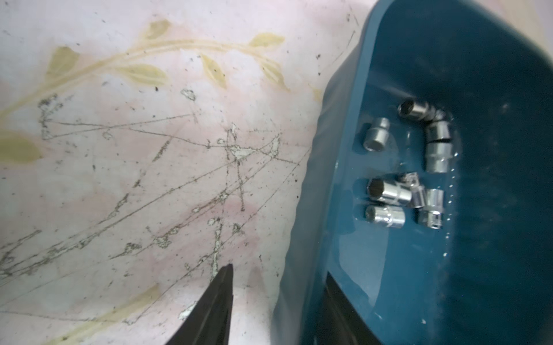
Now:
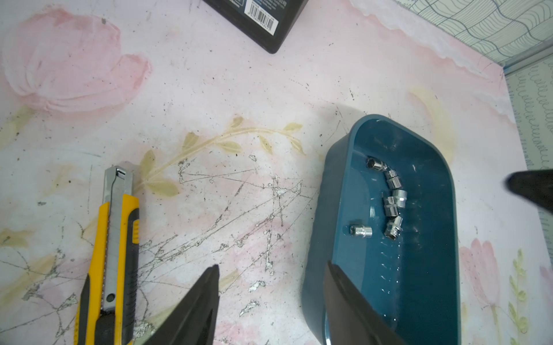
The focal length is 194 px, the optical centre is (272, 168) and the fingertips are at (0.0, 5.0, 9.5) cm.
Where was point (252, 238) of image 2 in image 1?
[186, 232]
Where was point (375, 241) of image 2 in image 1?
[406, 229]
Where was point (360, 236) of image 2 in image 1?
[383, 224]
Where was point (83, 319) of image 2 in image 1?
out of view
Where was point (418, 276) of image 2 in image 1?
[477, 287]
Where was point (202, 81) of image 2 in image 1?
out of view
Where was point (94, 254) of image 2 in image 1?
out of view
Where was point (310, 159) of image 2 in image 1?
[298, 98]
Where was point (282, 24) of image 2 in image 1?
out of view
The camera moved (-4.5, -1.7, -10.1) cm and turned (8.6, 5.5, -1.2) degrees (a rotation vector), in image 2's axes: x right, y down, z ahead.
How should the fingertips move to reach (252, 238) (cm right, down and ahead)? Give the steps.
In image 1: (186, 232)
Lens distortion: small
Without the rotation = (186, 232) rotated by (-8.6, -5.5, 1.2) degrees = (154, 268)
Disparity in x = 154 − 252 = -98 px
Pixels from centre = 154 − 272 = -118 px
Depth = (focal length × move right − pixels from centre × move ahead) / disparity = (194 × (-4.5) − (-118) × (-10.1)) / (-98) = (-873 − 1191.8) / (-98) = -2064.8 / (-98) = 21.1 cm
Right of the camera ≈ -2.2 cm
Down from the camera ≈ 7.2 cm
From the fingertips = (right, down, depth) − fingertips = (-2.2, 7.2, 21.1) − (0.0, 5.0, 9.5) = (-2.2, 2.2, 11.6) cm
Between the fingers? no
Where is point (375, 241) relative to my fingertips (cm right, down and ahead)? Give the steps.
In image 1: (406, 229)
Lens distortion: small, but non-square pixels can throw off triangulation
Estimated depth ≈ 26.5 cm
Right of the camera ≈ 14.1 cm
Down from the camera ≈ 9.4 cm
From the fingertips = (right, down, depth) − fingertips = (14.1, 9.4, 26.5) − (0.0, 5.0, 9.5) = (14.1, 4.4, 17.0) cm
Between the fingers? no
